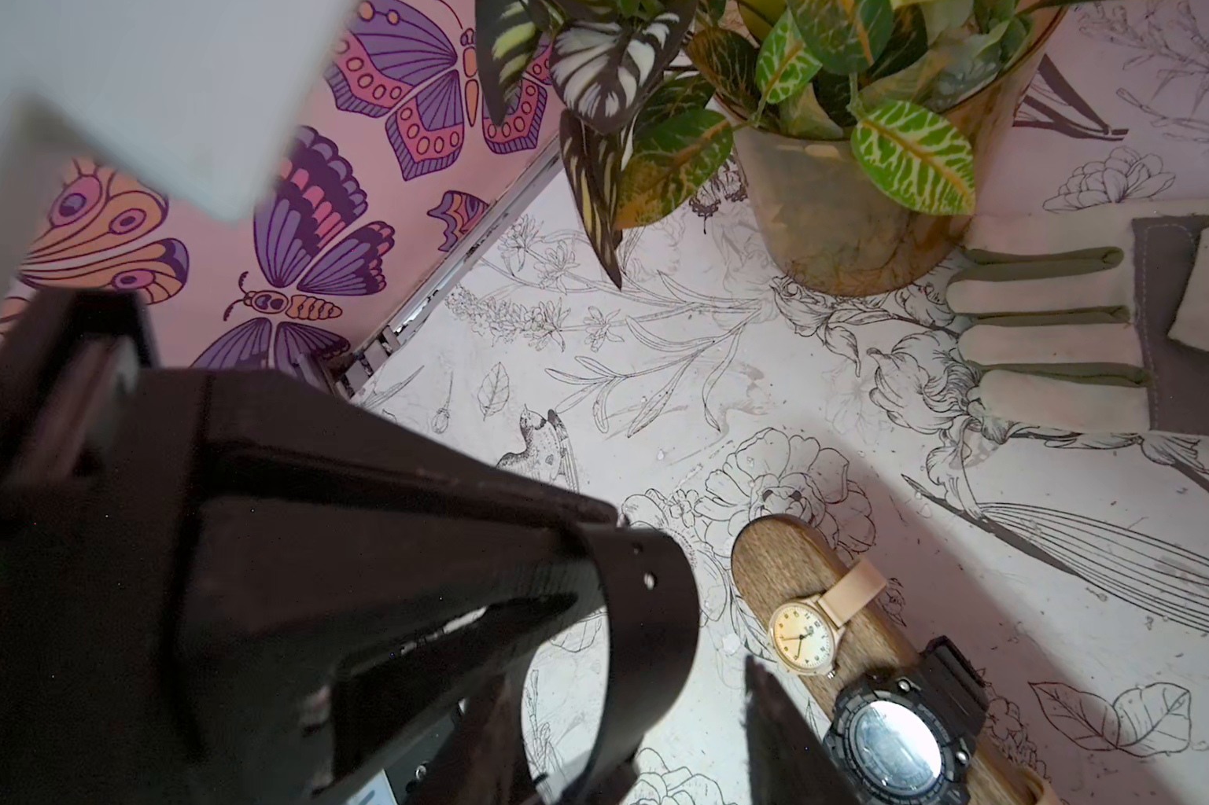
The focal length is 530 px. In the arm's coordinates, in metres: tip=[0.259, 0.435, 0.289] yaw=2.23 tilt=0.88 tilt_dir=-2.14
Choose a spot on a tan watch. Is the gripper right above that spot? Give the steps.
Tan watch: at (805, 633)
Going straight down, the gripper lands at: (630, 706)
Gap right in the image: about 0.016 m
Gap up in the image: about 0.008 m
Image right, in the arm's axes = (cos(yaw), sin(yaw)) = (cos(2.23), sin(2.23)) = (-0.612, 0.790)
Image up, in the arm's axes = (-sin(yaw), cos(yaw)) = (-0.790, -0.612)
Move = gap right * image right + gap up * image up = 0.016 * (-0.612, 0.790) + 0.008 * (-0.790, -0.612) = (-0.016, 0.008) m
Target = tip + move = (0.259, 0.435) + (-0.016, 0.008) = (0.243, 0.443) m
Distance to move = sqrt((-0.016)^2 + 0.008^2) = 0.018 m
Lined up (within 0.02 m)? 0.018 < 0.02, so yes
